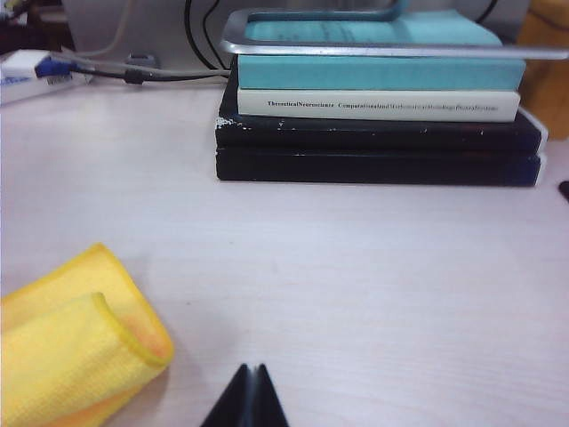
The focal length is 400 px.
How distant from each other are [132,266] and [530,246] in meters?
0.292

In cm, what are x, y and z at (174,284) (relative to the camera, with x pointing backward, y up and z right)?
(-26.8, -4.8, -7.6)

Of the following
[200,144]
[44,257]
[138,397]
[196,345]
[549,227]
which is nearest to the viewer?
[138,397]

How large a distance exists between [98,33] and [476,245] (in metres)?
0.541

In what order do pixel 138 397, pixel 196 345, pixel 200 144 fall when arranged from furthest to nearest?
pixel 200 144 > pixel 196 345 > pixel 138 397

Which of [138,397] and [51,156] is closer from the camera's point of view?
[138,397]

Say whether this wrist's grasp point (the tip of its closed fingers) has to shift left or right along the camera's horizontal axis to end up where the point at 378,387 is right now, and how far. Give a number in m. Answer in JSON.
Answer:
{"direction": "right", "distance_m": 0.056}

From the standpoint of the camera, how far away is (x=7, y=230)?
1.003ft

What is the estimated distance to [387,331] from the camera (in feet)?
0.796

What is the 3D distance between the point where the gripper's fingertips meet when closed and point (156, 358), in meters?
0.111

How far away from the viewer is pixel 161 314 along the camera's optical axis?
0.815 ft

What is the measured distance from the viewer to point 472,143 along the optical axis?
359 millimetres

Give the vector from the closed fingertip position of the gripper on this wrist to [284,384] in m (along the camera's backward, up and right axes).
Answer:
(-0.118, -0.054, 0.006)

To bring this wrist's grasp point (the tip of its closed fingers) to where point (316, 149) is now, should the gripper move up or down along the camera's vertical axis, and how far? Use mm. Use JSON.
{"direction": "up", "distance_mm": 94}

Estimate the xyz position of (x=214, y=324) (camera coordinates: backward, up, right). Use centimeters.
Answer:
(-24.3, -6.7, -4.5)

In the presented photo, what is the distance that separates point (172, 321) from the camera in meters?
0.244

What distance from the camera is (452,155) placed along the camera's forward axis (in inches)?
14.14

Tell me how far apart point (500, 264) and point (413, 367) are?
0.116 metres

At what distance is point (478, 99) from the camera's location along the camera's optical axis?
14.13 inches

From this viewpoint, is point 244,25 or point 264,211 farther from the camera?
point 244,25

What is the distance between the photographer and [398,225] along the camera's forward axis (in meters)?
0.324

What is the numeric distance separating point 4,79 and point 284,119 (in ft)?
1.217

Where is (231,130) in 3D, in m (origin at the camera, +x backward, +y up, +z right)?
(-0.352, 0.071, -0.050)

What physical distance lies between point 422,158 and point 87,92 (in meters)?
0.427

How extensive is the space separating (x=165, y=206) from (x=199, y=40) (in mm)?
310

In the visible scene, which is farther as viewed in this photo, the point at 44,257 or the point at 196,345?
the point at 44,257

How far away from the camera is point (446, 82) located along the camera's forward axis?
362 millimetres
